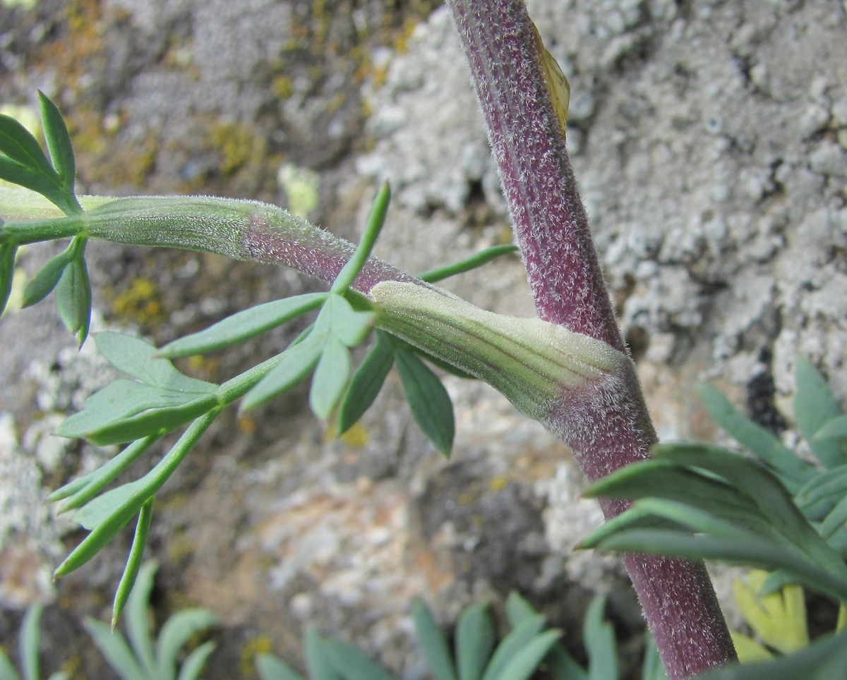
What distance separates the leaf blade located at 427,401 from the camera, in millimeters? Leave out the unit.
110
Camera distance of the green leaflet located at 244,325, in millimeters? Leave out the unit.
81
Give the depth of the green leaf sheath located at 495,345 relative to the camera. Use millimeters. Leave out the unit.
87
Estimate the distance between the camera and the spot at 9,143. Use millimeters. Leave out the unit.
90
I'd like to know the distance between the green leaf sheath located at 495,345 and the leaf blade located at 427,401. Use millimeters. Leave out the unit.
24
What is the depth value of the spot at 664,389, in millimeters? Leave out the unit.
144
